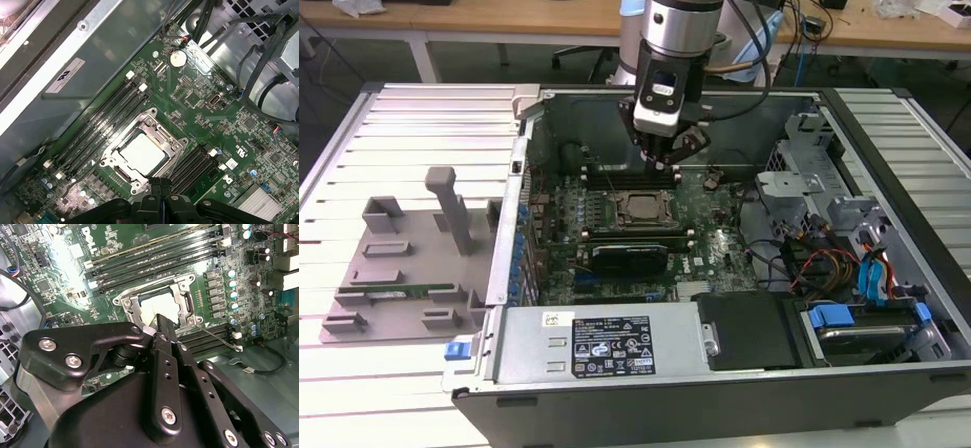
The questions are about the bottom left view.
Find the depth of the cpu at pixel <156, 307>. (Unit: mm) Leave out the unit. Answer: 229
Camera-wise, the spot at <222, 297> or the spot at <147, 413>, which is closer? Answer: spot at <147, 413>
If you measured from the camera, would the spot at <199, 367> or the spot at <198, 308> be closer? Answer: spot at <199, 367>
At what distance from the camera does the spot at <37, 244> appear? (Unit: mm) Leave out the unit. Answer: 200
